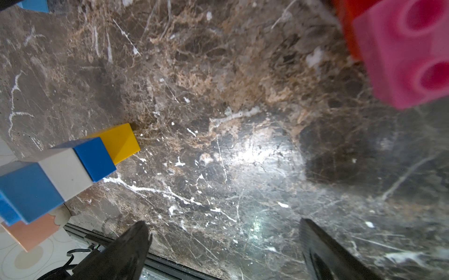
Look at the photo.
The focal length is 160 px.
(1) Suppose scene points in front of the lens get negative z values. Which object's z is the minimum of the two, the pink brick at [401, 29] or the blue lego brick at [92, 154]?
Solution: the blue lego brick
(2) If something were placed exactly halfway between the pink brick at [401, 29] and the blue lego brick at [92, 154], would it appear to the right of the pink brick at [401, 29]?
Solution: no
(3) After rotating the photo 90 degrees counterclockwise, is the blue lego brick at [92, 154] lower or higher than the pink brick at [401, 29]?
Solution: lower
(4) Cropping away the lower part of the picture bit by bit, which of the blue lego brick at [92, 154] or the pink brick at [401, 29] is the last to remain?
Solution: the pink brick
